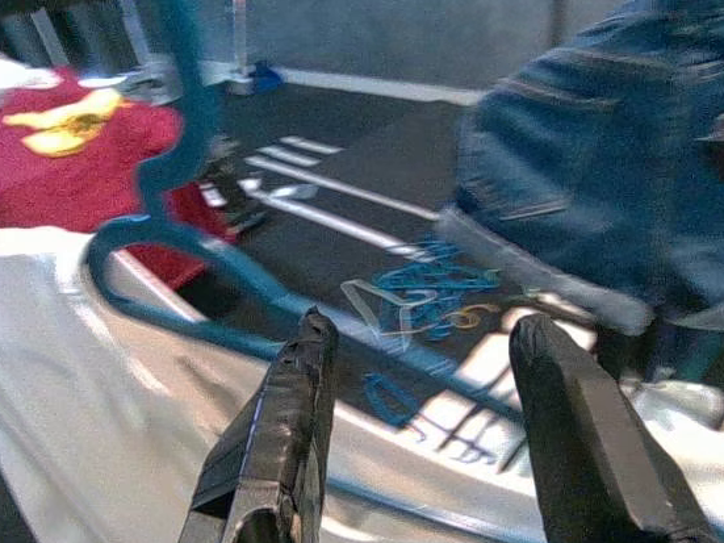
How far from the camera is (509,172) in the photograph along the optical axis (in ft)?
1.635

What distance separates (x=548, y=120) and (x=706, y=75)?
13.7cm

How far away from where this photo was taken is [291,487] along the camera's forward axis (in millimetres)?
64

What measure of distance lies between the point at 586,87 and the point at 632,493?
1.581 ft

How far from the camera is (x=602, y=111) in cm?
47.7

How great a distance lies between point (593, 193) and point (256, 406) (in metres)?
0.494

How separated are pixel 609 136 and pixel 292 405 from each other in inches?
19.46

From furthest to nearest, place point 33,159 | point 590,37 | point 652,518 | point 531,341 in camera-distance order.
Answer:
point 33,159 > point 590,37 > point 531,341 > point 652,518

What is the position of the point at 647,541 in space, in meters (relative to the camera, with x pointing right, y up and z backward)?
(0.033, -0.031, -0.059)

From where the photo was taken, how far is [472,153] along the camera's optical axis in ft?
1.697

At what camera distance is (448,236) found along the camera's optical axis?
56.8 centimetres

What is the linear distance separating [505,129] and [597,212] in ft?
0.393

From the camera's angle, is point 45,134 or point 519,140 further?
point 45,134

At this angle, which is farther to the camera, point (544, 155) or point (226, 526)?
point (544, 155)

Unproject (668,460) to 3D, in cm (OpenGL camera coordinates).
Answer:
(3.9, -2.4, -6.7)

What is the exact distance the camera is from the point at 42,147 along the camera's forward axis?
1.215 m

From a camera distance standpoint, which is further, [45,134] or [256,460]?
[45,134]

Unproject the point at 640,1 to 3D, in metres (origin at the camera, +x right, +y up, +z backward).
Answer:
(0.236, 0.228, -0.449)

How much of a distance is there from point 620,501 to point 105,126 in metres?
1.393

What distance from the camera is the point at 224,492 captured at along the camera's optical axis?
0.065m

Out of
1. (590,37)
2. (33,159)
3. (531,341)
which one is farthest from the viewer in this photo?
(33,159)

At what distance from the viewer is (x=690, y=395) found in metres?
1.115

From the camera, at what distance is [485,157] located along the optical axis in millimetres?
508
